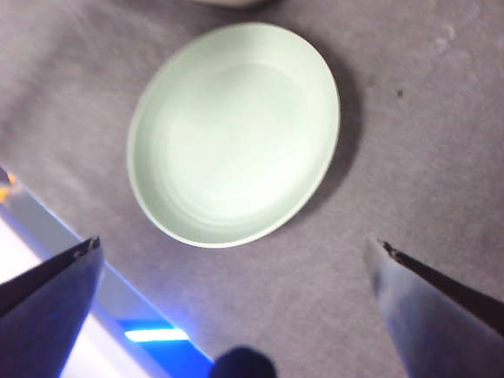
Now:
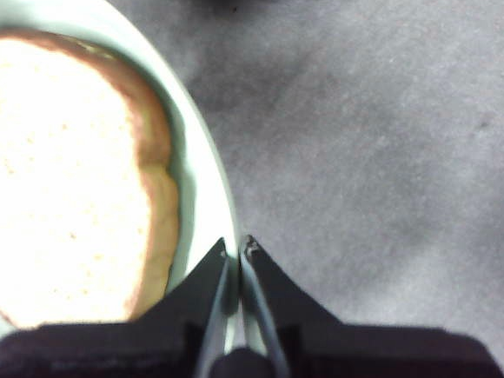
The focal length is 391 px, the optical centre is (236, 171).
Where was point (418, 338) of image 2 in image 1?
on the gripper
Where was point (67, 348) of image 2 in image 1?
on the gripper
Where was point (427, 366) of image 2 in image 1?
on the gripper
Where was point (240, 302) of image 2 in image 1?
on the gripper
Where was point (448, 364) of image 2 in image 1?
on the gripper
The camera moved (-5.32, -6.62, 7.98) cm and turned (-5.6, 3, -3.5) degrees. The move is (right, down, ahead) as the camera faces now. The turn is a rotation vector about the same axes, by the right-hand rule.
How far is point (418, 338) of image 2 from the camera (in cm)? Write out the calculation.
In image 1: it moves with the camera, so can't triangulate
Depth ≈ 5.7 cm
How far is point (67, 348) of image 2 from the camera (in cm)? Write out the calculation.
In image 1: it moves with the camera, so can't triangulate
Depth ≈ 5.4 cm
